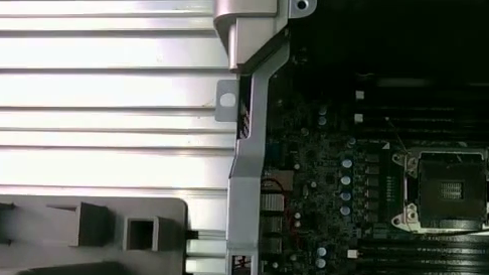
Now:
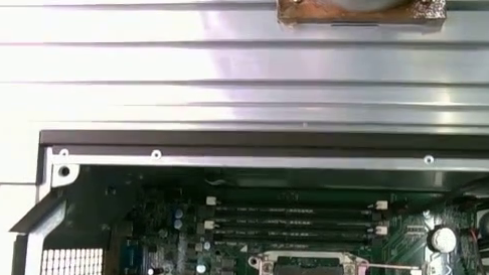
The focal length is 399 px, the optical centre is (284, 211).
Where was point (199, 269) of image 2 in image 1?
[345, 164]
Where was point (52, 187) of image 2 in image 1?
[289, 20]
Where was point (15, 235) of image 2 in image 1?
[239, 76]
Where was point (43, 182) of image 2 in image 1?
[280, 15]
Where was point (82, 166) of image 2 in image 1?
out of view
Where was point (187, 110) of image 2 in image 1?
hidden
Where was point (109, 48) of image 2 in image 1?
out of view
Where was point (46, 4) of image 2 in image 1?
out of view
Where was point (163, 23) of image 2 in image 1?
out of view
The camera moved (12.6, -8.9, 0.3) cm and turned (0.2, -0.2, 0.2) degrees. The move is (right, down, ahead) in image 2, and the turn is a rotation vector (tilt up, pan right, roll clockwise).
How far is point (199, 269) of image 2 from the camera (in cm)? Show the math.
Match in image 1: (345, 164)
Lens distortion: small
Corrected for the turn = (345, 164) rotated by (-0.2, 0.2, -0.2) degrees = (346, 165)
Disparity in x = 346 - 199 = 147 px
Pixels from centre = 346 - 284 = 62 px
Depth = (focal length · move right - pixels from centre · move ahead) / disparity = (399 · 12.6 - 62 · 0.3) / 147 = (5027.4 - 18.6) / 147 = 5008.8 / 147 = 34.1 cm
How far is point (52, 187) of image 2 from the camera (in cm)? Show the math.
Match in image 1: (289, 20)
Lens distortion: small
Corrected for the turn = (289, 20) rotated by (-0.2, 0.2, -0.2) degrees = (290, 22)
Disparity in x = 290 - 52 = 238 px
Pixels from centre = 290 - 284 = 6 px
Depth = (focal length · move right - pixels from centre · move ahead) / disparity = (399 · 12.6 - 6 · 0.3) / 238 = (5027.4 - 1.8) / 238 = 5025.6 / 238 = 21.1 cm
